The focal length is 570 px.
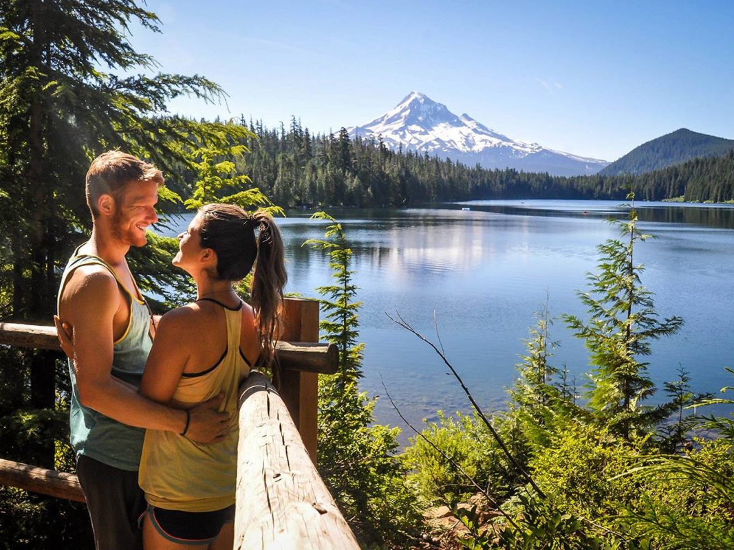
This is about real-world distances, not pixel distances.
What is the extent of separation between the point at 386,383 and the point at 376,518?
9.92 m

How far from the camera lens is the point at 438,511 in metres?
7.25

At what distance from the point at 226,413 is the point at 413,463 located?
7.00 meters

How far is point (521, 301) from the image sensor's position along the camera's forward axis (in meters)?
26.3

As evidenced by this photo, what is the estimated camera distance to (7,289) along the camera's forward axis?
6.50 meters

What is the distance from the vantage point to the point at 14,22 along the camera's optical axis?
264 inches

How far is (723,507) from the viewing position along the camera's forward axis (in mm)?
2138

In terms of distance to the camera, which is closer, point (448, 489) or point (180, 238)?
point (180, 238)

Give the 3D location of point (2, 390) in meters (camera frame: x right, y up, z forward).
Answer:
(-3.75, -1.19, 5.79)

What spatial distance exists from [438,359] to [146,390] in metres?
16.7

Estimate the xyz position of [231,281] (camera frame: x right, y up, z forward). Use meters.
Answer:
(-0.49, -0.02, 2.03)

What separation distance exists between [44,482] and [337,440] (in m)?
3.24

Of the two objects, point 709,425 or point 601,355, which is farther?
point 601,355

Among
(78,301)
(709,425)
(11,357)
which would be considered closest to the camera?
(709,425)

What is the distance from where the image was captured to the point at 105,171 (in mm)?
2022

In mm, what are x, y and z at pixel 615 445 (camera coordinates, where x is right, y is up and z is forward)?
(1897, -1307, 4383)

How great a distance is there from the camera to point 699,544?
1.36 m

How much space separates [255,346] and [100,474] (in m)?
0.70

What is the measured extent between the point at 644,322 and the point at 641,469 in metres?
7.01

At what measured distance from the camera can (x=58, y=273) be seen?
6.83m

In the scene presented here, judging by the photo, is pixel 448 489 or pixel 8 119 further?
pixel 448 489

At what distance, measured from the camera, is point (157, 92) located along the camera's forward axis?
7.40m

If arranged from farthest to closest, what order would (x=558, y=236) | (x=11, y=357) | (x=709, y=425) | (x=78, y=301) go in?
1. (x=558, y=236)
2. (x=11, y=357)
3. (x=78, y=301)
4. (x=709, y=425)
